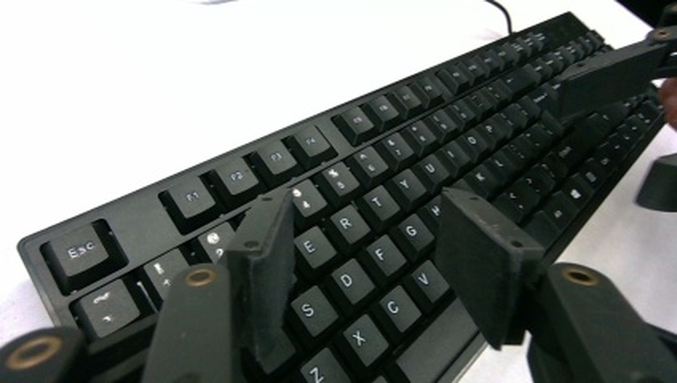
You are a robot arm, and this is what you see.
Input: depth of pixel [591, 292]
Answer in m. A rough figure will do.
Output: approx. 0.06m
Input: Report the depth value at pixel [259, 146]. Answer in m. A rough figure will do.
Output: approx. 0.15m
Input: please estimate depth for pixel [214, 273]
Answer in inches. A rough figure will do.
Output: approx. 3in
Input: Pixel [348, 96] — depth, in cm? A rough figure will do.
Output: approx. 21cm
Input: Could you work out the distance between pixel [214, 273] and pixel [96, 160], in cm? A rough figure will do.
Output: approx. 12cm
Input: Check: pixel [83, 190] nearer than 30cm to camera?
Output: yes
